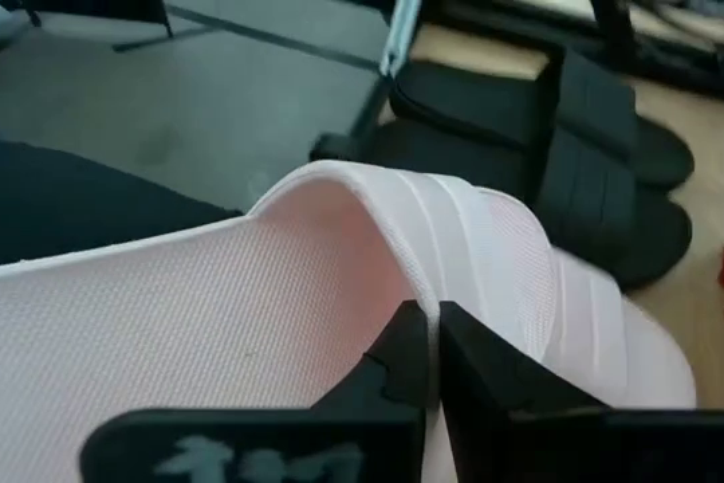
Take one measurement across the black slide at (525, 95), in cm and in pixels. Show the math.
True span ~ 25.1 cm
Edges: (408, 64), (680, 138)
Span in the image = sqrt((680 - 408)**2 + (138 - 64)**2) = 282 px
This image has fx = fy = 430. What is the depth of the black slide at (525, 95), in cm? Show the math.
Distance from the camera = focal length * true span / span in the image = 430 * 25.1 / 282 = 38.3 cm
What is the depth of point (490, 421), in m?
0.063
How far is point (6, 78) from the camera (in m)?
1.458
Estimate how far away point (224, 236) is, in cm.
14.8
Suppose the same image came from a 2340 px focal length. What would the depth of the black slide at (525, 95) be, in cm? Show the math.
Distance from the camera = focal length * true span / span in the image = 2340 * 25.1 / 282 = 208.3 cm
